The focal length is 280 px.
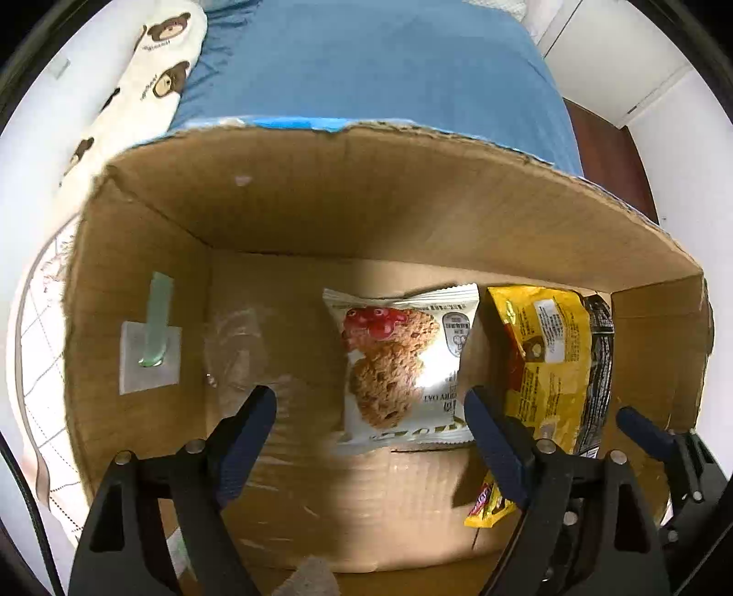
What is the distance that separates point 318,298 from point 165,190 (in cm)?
10.5

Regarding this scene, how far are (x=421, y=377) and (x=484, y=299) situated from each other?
0.235ft

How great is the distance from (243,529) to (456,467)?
0.568 feet

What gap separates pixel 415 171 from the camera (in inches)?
2.93

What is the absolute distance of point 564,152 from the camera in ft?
1.679

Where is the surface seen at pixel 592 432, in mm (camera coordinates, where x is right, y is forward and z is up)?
(156, 136, -85)

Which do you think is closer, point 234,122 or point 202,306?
point 234,122

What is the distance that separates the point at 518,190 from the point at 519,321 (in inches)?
3.88

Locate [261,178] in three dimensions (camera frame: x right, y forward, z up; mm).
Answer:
(-35, 80, 42)

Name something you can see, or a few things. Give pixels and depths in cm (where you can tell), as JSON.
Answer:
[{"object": "open cardboard box", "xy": [367, 206], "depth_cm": 10.0}, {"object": "white oat-cookie packet", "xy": [403, 362], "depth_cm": 13.8}, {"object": "taped label", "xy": [148, 353], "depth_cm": 9.8}, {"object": "bear-print pillow", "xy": [151, 77]}, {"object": "blue sheet", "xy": [367, 64]}]

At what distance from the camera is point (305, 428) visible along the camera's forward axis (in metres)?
0.162

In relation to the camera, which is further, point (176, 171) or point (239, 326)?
point (239, 326)

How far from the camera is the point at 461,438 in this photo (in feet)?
0.463

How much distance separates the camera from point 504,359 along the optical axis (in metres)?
0.171

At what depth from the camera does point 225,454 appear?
0.219 ft

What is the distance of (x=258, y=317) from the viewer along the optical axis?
163 mm

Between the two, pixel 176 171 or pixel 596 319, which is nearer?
pixel 176 171

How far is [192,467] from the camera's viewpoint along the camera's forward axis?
0.059m
